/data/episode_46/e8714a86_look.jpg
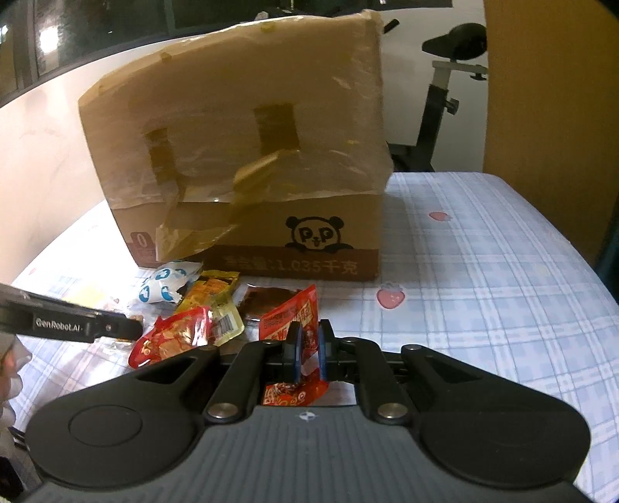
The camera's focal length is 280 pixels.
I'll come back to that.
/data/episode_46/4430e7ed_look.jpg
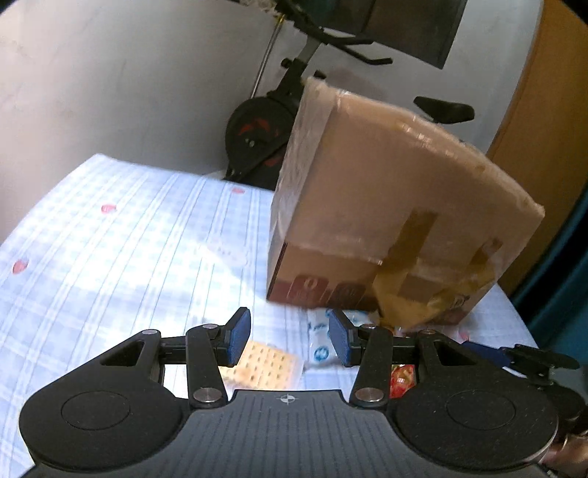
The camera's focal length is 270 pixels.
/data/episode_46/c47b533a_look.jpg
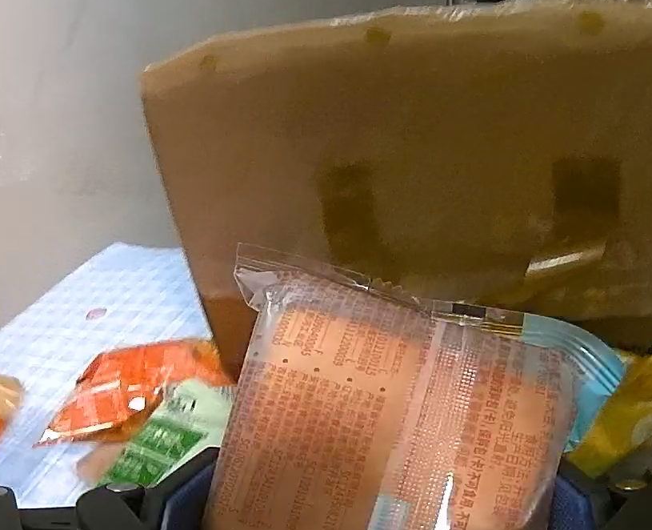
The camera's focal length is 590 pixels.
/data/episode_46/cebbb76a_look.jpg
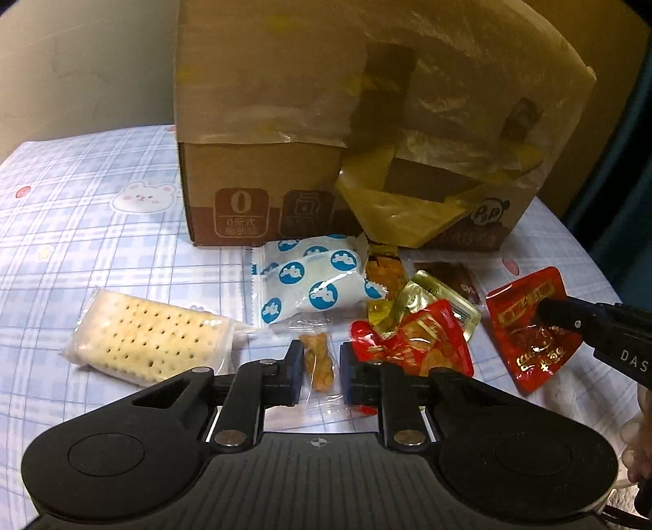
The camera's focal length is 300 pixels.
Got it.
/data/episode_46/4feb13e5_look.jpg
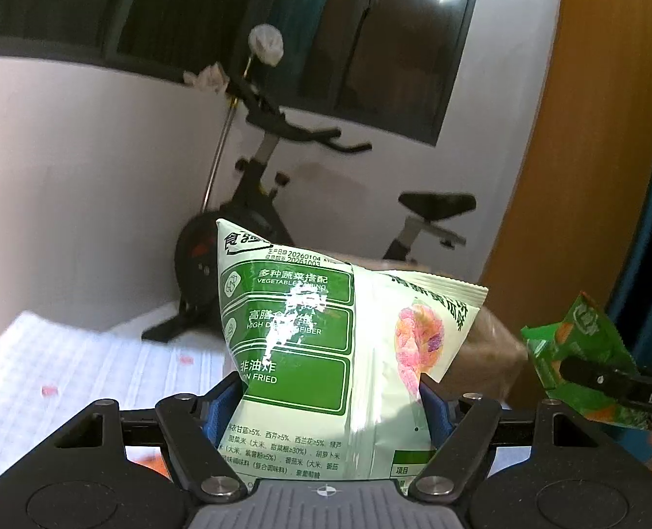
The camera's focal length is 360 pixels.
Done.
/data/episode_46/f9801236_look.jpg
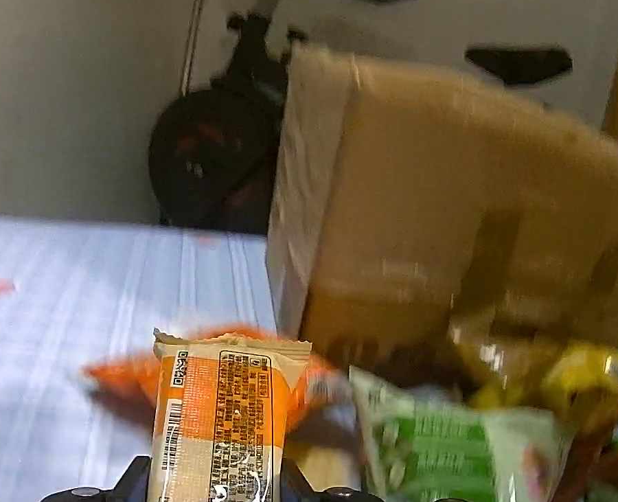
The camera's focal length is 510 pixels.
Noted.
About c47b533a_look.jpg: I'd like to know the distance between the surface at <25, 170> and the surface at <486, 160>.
about 1.110 m
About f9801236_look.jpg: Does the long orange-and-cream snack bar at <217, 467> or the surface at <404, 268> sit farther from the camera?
the surface at <404, 268>
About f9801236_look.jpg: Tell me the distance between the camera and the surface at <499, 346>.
about 0.303 m
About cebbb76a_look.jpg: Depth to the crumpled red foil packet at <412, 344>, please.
about 0.170 m
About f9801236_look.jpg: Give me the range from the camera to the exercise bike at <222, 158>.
about 1.323 m
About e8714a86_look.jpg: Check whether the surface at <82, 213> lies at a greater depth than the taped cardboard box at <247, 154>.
yes
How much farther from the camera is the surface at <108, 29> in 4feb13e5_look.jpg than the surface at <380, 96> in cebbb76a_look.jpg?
0.693 m
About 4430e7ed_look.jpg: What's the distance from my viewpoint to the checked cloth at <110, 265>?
about 0.271 m
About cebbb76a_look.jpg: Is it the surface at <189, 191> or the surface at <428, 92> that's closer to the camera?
the surface at <428, 92>
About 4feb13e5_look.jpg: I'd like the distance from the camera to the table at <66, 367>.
about 0.391 m
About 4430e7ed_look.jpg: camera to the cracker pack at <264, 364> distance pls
about 0.228 m
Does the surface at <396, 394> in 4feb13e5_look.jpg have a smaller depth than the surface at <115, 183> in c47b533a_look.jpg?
yes
